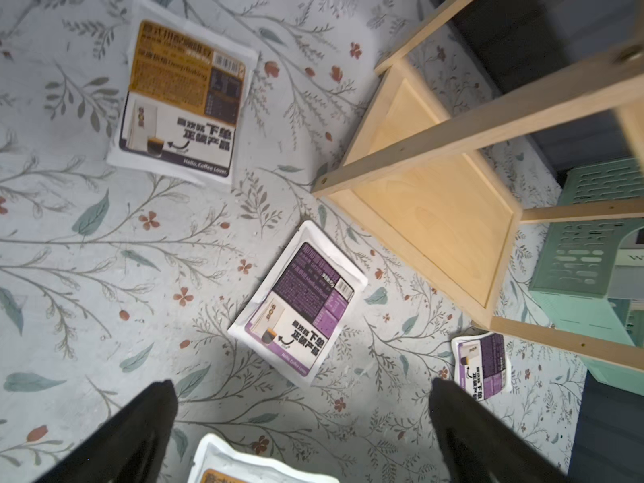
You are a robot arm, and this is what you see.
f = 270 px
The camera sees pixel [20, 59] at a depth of 6.4in.
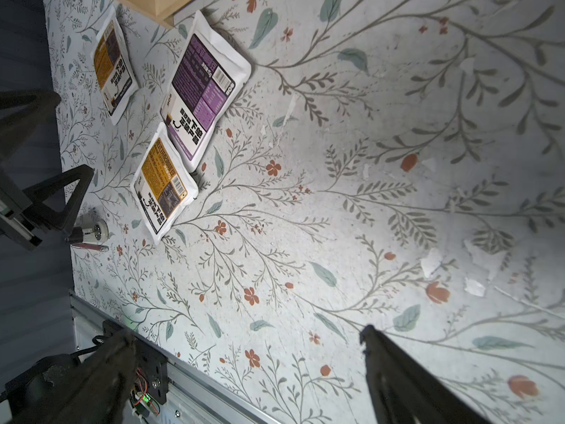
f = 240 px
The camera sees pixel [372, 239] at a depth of 7.3in.
